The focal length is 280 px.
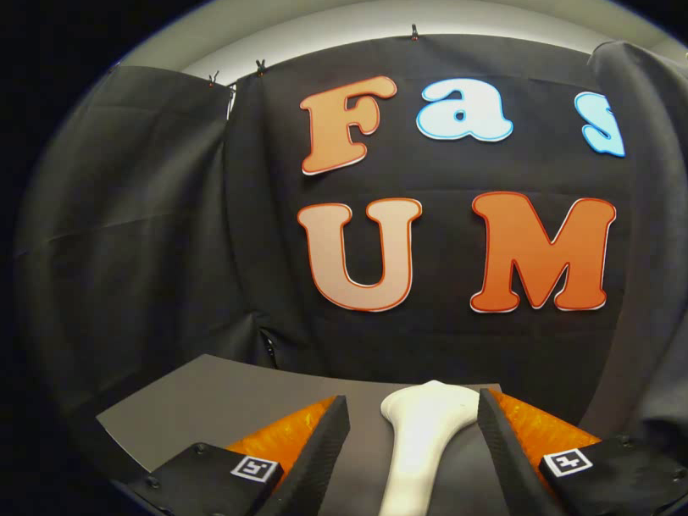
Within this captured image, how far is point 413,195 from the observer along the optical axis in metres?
0.63

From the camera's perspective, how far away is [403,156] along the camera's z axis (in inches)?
24.98

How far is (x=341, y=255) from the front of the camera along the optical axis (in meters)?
0.71

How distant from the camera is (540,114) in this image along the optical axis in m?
0.49

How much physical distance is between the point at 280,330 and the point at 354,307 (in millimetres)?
299

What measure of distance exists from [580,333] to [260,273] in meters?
0.92

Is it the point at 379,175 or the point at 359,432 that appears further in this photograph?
the point at 379,175

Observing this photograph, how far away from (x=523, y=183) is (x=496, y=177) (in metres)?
0.07

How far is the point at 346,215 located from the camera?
27.47 inches

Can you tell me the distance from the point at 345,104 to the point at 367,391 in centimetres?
79.8

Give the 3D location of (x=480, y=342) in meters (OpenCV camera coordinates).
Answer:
(0.323, 0.233, 0.578)

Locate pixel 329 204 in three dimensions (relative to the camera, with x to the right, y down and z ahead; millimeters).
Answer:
(-43, -159, 716)

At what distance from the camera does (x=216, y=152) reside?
2.685 ft

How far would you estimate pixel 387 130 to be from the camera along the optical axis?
2.132 feet

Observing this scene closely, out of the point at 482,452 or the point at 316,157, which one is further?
the point at 316,157

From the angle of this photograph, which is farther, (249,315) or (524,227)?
(249,315)

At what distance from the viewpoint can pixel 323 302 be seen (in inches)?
29.88

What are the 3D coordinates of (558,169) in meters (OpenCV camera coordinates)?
(0.482, -0.266, 0.481)

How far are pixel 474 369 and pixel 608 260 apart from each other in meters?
0.47

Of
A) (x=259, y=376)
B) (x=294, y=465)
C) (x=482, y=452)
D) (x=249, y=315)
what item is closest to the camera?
(x=294, y=465)

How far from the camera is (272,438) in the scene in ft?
0.30

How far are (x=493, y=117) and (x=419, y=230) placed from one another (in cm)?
39.7

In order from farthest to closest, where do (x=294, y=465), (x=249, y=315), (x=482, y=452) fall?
(x=249, y=315)
(x=482, y=452)
(x=294, y=465)
